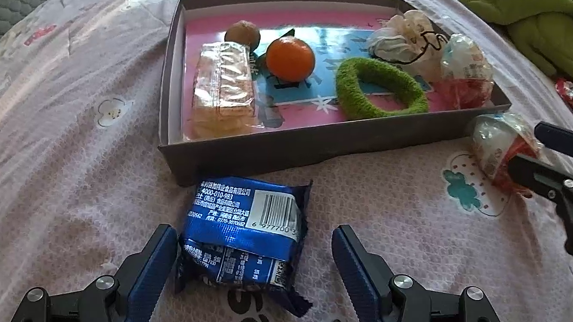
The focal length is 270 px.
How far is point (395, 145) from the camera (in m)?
0.161
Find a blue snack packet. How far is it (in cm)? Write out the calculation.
Position in the image: (243, 235)
Opposite edges: (180, 237), (301, 250)
Size in the image = sqrt((301 - 180)^2 + (250 - 237)^2) = 122 px
True size ≈ 5.4 cm
Depth = focal length * true size / size in the image = 270 * 5.4 / 122 = 12.0 cm
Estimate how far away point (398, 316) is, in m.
0.061
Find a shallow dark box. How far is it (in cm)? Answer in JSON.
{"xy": [264, 152], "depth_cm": 14.4}
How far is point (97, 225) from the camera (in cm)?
12.6
